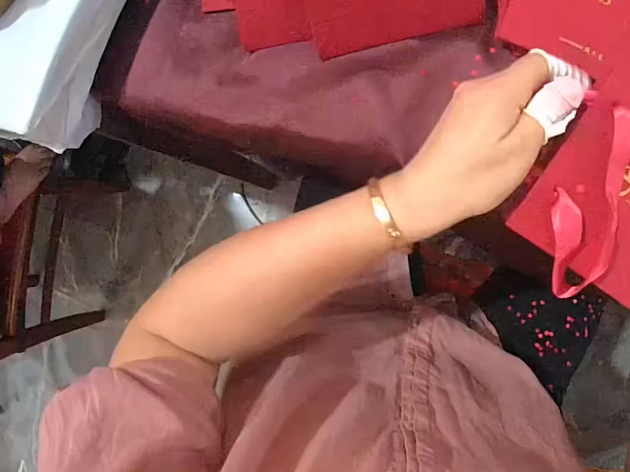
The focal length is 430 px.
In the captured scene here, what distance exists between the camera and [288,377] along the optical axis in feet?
1.032

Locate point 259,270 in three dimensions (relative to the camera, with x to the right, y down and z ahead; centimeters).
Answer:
(-3.4, 2.0, 25.6)

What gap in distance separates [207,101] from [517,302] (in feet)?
1.396

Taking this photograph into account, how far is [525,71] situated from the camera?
21.0cm

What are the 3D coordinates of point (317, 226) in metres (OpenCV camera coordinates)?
(0.001, -0.005, 0.251)

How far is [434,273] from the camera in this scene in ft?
1.924

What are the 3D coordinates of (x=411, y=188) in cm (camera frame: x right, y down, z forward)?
(5.3, -2.6, 23.3)

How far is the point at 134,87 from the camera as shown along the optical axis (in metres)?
0.342

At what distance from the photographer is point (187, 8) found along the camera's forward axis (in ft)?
1.105

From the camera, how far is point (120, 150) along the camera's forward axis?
1.168 m

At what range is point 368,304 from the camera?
0.467 metres

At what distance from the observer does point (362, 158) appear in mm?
318

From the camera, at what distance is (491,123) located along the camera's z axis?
0.206 meters

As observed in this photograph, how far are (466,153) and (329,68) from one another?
15.0cm
